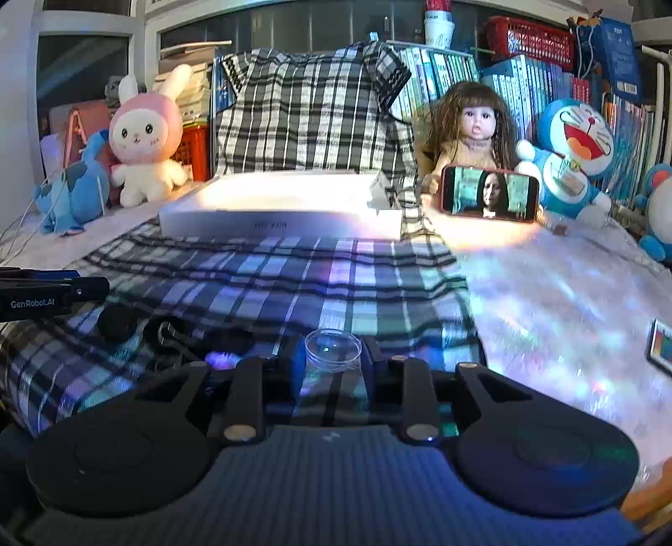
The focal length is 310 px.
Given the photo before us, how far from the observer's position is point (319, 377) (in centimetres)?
17.5

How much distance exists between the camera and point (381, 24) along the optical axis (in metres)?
0.691

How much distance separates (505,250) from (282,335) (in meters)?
0.281

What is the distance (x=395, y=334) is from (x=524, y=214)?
0.365m

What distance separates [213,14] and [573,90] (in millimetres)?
988

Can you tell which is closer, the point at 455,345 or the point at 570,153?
the point at 455,345

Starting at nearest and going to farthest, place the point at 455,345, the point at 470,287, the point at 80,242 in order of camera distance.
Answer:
the point at 455,345, the point at 470,287, the point at 80,242

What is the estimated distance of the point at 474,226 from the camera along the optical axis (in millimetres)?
408

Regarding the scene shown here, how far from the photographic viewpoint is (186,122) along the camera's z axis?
568 mm

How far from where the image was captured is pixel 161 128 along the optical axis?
49.5cm

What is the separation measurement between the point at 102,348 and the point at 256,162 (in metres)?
0.464

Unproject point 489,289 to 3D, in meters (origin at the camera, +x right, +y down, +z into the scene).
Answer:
(0.144, 0.021, 0.262)

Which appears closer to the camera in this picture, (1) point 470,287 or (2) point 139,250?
(1) point 470,287

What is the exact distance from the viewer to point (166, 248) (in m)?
0.336

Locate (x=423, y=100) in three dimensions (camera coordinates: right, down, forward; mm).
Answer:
(195, -355, 584)

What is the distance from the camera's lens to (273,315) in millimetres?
227

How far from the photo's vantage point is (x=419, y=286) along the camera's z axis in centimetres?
26.6

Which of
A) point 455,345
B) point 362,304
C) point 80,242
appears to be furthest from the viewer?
point 80,242

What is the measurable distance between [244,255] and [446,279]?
199 millimetres

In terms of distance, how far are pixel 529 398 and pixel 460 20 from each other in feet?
3.214

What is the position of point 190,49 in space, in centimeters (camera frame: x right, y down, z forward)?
(-33.5, -51.5, 55.5)

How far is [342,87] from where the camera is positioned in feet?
1.736
